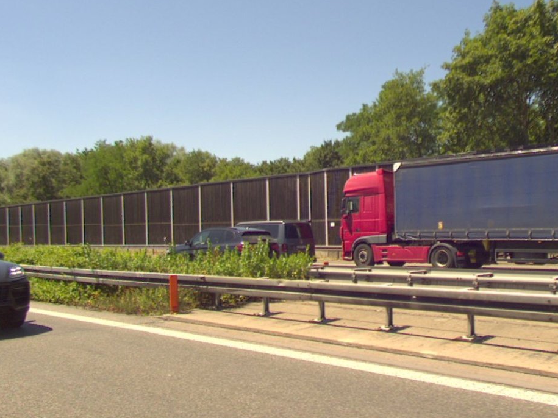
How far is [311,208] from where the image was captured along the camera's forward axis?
38.8 meters

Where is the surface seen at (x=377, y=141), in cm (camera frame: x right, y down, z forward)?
(611, -400, 3702)

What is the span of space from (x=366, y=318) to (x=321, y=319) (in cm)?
86

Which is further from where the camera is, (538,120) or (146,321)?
(538,120)

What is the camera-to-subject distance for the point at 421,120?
36.1 meters

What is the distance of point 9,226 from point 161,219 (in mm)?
33440

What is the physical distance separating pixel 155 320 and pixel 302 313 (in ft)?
9.30

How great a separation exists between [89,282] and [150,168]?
61.7 meters

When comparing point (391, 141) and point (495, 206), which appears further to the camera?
point (391, 141)

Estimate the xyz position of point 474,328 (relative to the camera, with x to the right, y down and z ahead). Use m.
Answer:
(2.76, 1.64, 8.32)

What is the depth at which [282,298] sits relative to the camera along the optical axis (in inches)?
376

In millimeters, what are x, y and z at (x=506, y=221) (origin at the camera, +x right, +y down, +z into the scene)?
(7695, 399, 19915)

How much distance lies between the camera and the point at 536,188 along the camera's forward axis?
63.0 ft

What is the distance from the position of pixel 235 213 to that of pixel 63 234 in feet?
94.5

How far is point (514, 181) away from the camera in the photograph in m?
19.8

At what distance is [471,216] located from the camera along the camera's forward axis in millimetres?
20961

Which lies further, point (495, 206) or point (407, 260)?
point (407, 260)

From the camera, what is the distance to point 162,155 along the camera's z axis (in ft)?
253

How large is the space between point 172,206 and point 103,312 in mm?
37940

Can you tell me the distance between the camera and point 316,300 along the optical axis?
9.07m

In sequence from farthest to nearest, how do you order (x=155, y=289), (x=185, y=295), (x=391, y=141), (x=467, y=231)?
(x=391, y=141) → (x=467, y=231) → (x=155, y=289) → (x=185, y=295)

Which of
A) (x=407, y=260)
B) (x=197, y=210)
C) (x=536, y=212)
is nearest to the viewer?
(x=536, y=212)

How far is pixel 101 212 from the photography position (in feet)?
197
